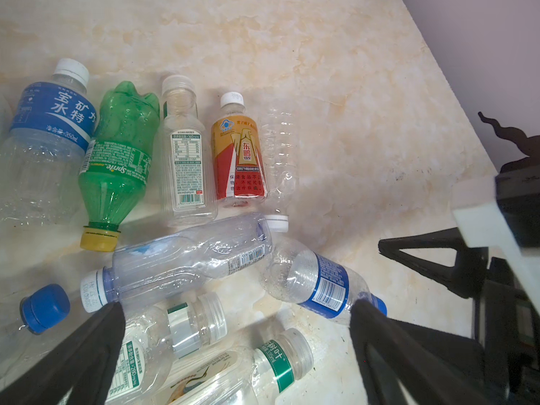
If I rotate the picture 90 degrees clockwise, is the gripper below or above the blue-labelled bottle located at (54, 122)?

Below.

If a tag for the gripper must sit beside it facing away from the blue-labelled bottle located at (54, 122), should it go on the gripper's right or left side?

Right.

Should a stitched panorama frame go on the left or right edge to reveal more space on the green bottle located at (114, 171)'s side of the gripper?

Left.

